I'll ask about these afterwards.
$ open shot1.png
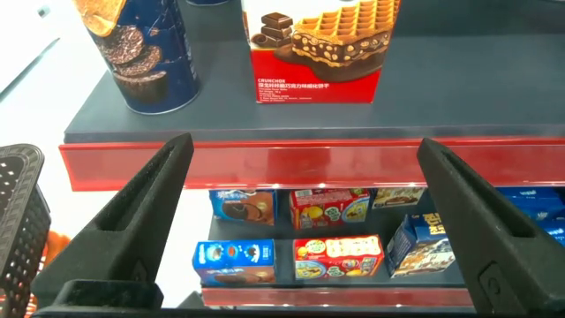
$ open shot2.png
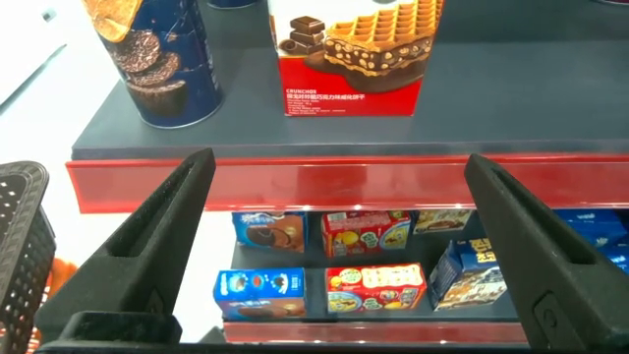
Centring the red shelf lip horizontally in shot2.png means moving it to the left.
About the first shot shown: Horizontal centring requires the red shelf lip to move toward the left.
